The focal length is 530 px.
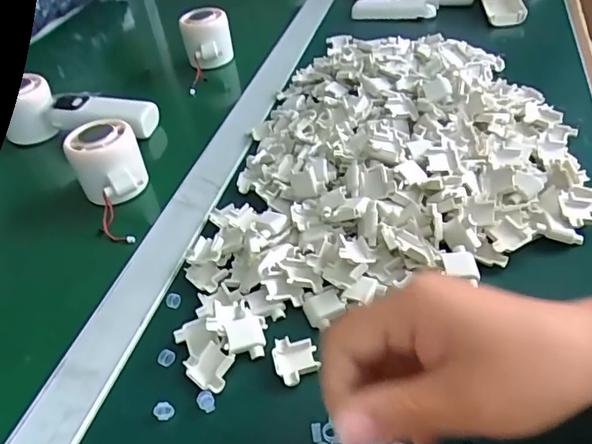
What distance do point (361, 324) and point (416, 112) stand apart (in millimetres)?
283

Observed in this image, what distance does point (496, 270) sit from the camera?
1.121ft

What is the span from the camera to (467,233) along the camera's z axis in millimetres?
344

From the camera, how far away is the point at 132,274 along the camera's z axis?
380 mm

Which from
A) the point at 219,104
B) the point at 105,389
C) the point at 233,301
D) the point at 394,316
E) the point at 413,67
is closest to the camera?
the point at 394,316

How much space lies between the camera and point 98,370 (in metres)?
0.32

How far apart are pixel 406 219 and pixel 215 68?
0.37 meters

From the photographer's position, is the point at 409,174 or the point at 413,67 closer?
the point at 409,174

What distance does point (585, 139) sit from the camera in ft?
1.43

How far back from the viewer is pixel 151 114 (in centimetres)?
53.5

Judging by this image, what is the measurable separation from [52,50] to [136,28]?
13.15 inches

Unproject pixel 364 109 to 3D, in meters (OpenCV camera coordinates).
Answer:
(0.060, -0.099, 0.467)

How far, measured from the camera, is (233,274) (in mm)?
366

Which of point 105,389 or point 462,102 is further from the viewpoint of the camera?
point 462,102

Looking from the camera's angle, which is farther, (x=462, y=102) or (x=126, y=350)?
(x=462, y=102)

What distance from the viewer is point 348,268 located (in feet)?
1.10

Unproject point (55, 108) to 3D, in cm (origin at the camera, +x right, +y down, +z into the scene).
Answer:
(-23.9, -11.3, 52.8)

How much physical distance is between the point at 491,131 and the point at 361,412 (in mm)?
309

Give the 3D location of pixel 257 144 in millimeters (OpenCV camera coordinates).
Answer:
(-35, -72, 488)

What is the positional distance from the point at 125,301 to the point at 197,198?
11.4 cm

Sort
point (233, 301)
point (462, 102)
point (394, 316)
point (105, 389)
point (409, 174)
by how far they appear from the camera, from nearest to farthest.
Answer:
point (394, 316)
point (105, 389)
point (233, 301)
point (409, 174)
point (462, 102)

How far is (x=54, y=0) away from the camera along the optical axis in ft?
2.63

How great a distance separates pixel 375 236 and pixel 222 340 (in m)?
0.12
